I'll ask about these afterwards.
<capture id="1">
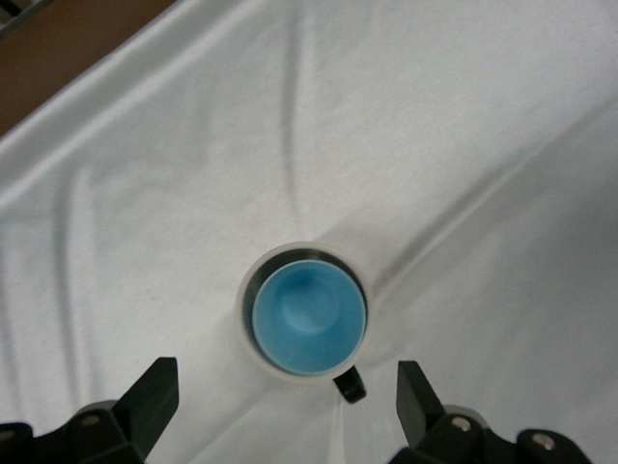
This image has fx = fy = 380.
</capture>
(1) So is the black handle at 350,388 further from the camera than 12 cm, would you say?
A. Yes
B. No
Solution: A
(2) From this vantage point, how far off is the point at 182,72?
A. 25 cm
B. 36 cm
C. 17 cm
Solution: B
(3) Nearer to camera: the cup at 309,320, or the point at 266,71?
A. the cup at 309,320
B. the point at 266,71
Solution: A
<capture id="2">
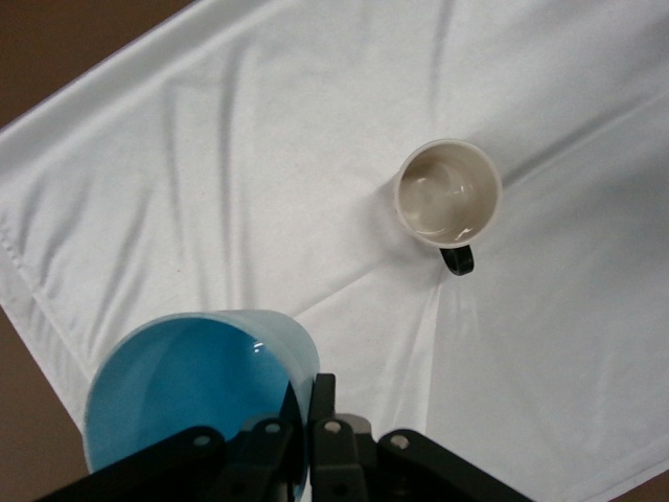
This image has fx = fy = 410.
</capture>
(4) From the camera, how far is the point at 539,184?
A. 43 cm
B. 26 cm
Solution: A
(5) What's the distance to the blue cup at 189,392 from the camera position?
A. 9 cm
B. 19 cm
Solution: B
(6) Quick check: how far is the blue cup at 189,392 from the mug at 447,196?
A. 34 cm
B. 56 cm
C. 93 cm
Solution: A
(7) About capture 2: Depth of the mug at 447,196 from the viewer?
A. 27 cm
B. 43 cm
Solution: B
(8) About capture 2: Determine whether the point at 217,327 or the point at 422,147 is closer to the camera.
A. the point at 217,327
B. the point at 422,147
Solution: A
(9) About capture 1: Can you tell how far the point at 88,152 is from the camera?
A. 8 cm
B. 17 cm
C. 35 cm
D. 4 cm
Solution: C
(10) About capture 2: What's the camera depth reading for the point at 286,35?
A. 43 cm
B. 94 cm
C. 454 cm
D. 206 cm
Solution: A
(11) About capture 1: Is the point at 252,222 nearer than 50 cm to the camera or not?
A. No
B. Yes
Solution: B
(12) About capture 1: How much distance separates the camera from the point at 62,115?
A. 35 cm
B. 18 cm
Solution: A
